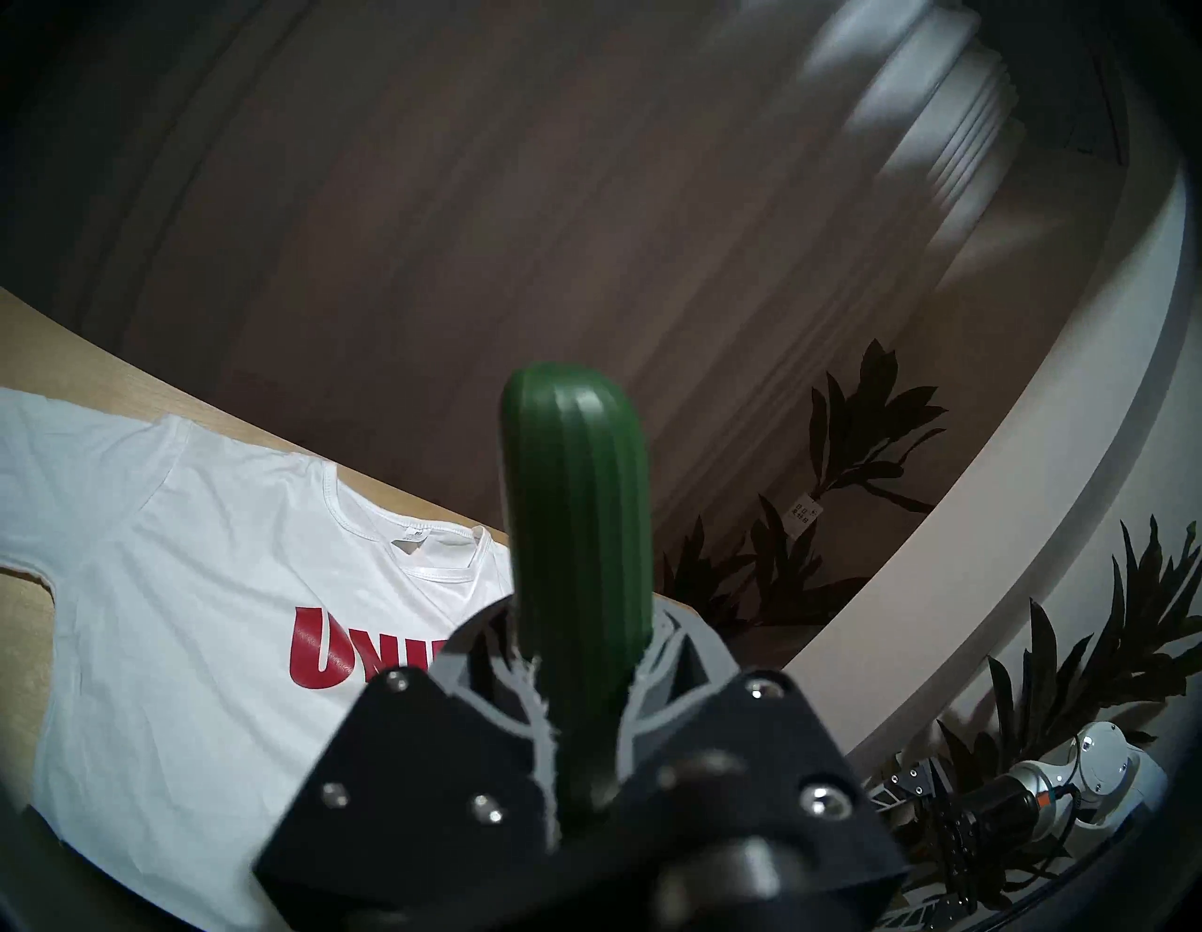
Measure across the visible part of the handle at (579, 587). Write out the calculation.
Actual size ≈ 2.8 cm
Endpoints: (515, 592), (652, 582)
Size in pixels = √((652 − 515)² + (592 − 582)²) = 137 px
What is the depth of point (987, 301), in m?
1.41
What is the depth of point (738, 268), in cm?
117.6
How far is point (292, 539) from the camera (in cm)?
32.9
